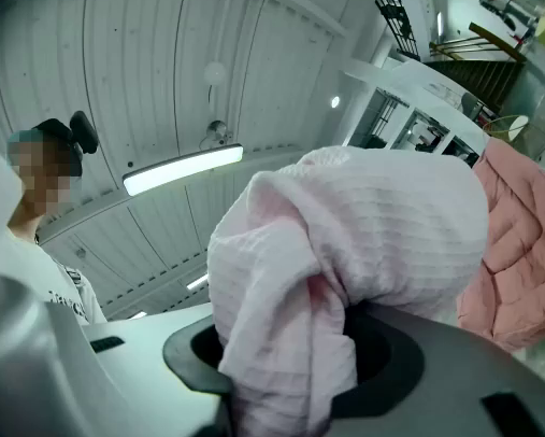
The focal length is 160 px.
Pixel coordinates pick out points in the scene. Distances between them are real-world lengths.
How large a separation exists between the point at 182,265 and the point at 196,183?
172.6cm

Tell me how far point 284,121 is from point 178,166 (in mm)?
1553

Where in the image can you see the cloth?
(362,229)

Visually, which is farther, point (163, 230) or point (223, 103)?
point (163, 230)

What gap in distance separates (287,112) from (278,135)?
350 millimetres

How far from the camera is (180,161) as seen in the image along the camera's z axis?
130.5cm

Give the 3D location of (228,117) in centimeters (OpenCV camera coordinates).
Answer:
(-49.7, -107.5, 159.3)

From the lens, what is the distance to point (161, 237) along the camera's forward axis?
2093mm

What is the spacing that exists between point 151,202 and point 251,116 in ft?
4.94

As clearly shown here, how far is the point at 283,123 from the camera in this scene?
212.6cm

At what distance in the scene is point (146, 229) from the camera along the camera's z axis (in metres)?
1.83

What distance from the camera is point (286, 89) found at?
1.73 m

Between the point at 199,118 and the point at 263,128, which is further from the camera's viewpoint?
the point at 263,128

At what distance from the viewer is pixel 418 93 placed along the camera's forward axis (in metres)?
0.94

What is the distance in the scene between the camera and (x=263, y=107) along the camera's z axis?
1.76 m

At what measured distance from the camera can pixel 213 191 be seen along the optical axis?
220.6cm

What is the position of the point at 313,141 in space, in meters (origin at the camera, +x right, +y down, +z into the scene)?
(0.646, -1.272, 2.468)
